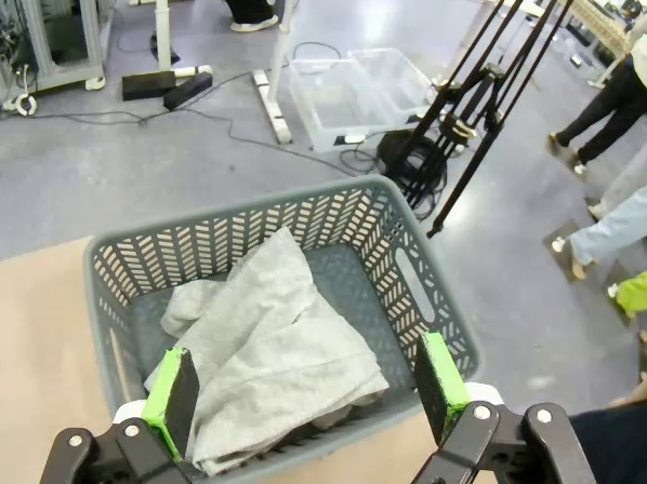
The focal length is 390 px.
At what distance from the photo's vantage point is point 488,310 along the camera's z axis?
1.537m

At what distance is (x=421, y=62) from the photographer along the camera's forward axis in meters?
2.430

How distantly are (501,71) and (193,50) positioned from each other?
5.717 ft

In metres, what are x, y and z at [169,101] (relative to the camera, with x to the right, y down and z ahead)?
(-0.723, -0.666, 1.679)

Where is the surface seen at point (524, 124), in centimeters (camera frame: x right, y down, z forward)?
(134.2, -79.2, 233.1)

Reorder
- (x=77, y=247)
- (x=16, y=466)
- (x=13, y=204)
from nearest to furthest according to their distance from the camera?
1. (x=16, y=466)
2. (x=77, y=247)
3. (x=13, y=204)

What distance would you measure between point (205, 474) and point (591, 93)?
4.170 metres

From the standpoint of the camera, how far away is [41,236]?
1.273m

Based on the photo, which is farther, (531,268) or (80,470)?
(531,268)

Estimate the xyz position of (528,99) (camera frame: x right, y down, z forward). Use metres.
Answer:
(1.517, -1.061, 2.524)

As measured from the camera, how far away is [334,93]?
6.520 feet

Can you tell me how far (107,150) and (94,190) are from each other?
22.1 centimetres

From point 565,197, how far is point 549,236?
0.414 m

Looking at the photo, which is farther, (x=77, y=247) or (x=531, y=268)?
(x=531, y=268)

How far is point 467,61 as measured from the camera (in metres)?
2.411

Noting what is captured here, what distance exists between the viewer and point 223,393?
0.313 m

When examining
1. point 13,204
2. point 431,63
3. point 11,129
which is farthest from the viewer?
point 431,63

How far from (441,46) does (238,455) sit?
9.927 ft

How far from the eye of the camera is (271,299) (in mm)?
363

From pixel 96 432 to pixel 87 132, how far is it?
1.666 meters

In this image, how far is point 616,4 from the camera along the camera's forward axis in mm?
2667

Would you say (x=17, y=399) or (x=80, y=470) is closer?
(x=80, y=470)

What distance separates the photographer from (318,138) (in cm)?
171.0
